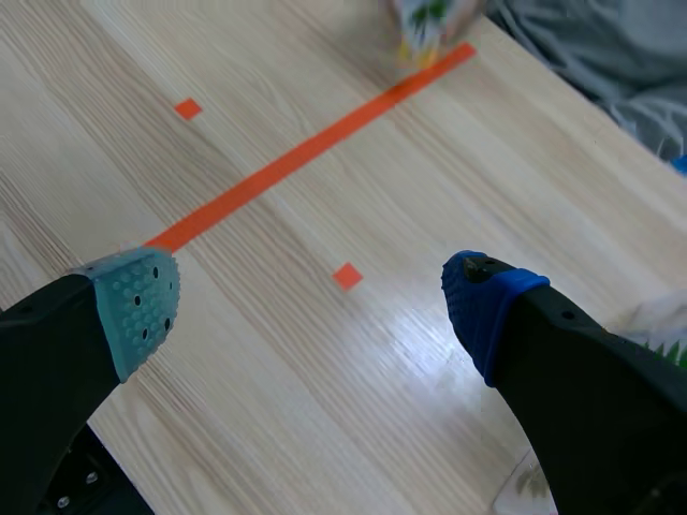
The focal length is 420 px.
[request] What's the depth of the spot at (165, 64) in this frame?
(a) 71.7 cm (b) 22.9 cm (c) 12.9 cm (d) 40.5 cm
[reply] d
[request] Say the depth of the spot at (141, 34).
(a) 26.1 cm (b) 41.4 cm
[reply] b
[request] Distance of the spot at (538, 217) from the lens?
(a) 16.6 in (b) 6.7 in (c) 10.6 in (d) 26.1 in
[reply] a
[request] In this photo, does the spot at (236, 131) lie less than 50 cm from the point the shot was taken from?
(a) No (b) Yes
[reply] b
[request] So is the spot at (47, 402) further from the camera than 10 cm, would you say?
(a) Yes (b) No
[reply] b
